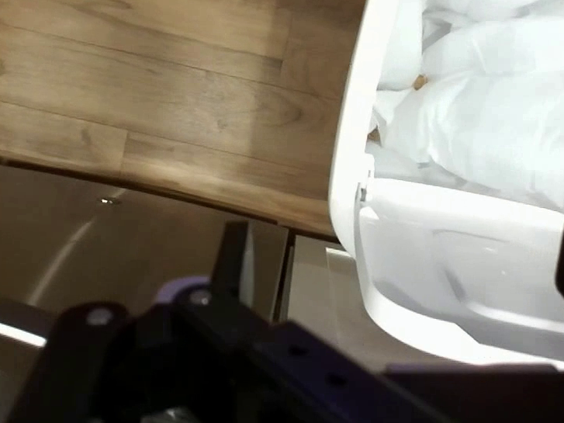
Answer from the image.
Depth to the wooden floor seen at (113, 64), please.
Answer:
115.7 cm
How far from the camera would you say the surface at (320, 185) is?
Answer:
117.5 cm
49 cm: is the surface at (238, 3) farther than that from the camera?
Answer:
yes
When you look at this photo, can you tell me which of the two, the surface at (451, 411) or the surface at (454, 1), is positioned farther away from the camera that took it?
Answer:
the surface at (454, 1)
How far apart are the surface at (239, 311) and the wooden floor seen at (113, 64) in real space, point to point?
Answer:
114.1 cm
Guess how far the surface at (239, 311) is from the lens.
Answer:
11.3 cm
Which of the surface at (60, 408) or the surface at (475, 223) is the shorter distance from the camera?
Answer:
the surface at (60, 408)
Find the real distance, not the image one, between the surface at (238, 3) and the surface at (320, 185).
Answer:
39.9 cm
